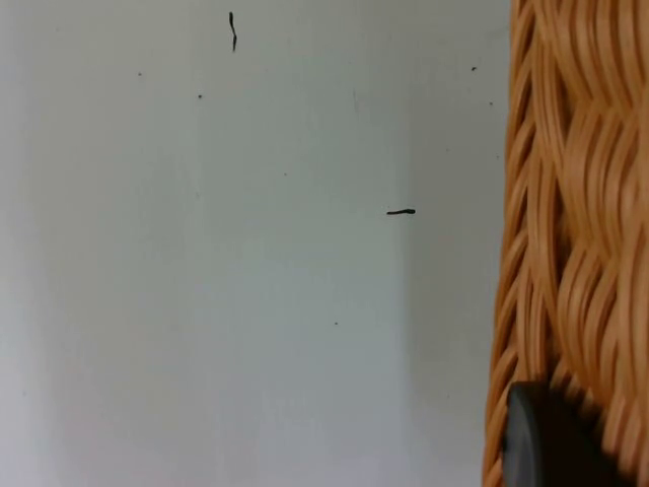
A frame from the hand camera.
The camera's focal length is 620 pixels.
Measure the straight-line distance from the spot at pixel [572, 470] to the spot at pixel [472, 108]. I need it in cm. Digits only. Answer: 20.4
Find the distance between the spot at pixel [472, 108] and the camera. I need it in cm. Digits only. Answer: 28.4
I'm trying to figure out how much farther back the spot at pixel [164, 77] is than the spot at pixel [572, 470]. Any idea? I need it in cm. Digits only. Answer: 10.9
In terms of distance to the camera, which is greater: the spot at pixel [366, 319] or the spot at pixel [196, 242]? Answer: spot at pixel [366, 319]
Of the spot at pixel [418, 384] and the spot at pixel [303, 100], which is a longer way from the camera? Answer: spot at pixel [418, 384]
